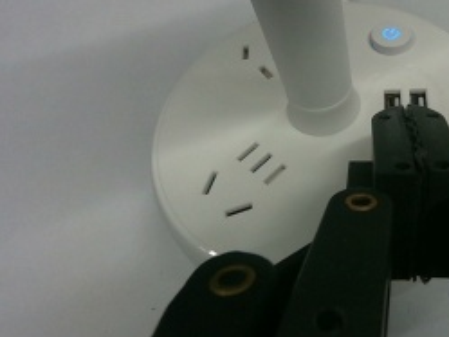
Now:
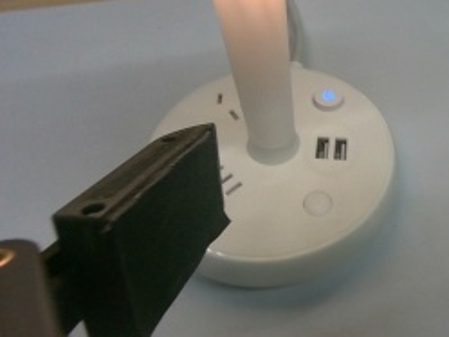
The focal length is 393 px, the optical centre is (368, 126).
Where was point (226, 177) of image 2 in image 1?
[263, 159]
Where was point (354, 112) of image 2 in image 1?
[429, 52]
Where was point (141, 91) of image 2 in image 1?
[156, 58]
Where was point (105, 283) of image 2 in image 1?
on the gripper
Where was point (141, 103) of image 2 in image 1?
[157, 73]
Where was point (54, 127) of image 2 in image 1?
[60, 112]
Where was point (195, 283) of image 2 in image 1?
hidden
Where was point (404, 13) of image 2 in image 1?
out of view
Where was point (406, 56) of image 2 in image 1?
out of view
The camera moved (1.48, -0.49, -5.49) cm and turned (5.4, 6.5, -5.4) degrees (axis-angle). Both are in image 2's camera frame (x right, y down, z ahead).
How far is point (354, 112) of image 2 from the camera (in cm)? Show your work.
In image 1: (429, 52)
Lens distortion: small
Corrected for the turn = (429, 52) rotated by (-5.4, -6.5, 5.4) degrees = (388, 94)
Parallax in x = 388 − 354 = 34 px
Pixels from centre = 388 − 368 = 20 px
Depth = (focal length × move right − pixels from centre × move ahead) ÷ parallax = (393 × 1.48 − 20 × (-5.49)) ÷ 34 = (581.64 − (-109.8)) ÷ 34 = 691.44 ÷ 34 = 20.3 cm
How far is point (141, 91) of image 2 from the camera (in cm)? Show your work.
In image 1: (156, 58)
Lens distortion: small
Corrected for the turn = (156, 58) rotated by (-5.4, -6.5, 5.4) degrees = (104, 69)
Parallax in x = 104 − 141 = -37 px
Pixels from centre = 104 − 368 = -264 px
Depth = (focal length × move right − pixels from centre × move ahead) ÷ parallax = (393 × 1.48 − (-264) × (-5.49)) ÷ (-37) = (581.64 − 1449.36) ÷ (-37) = -867.72 ÷ (-37) = 23.5 cm
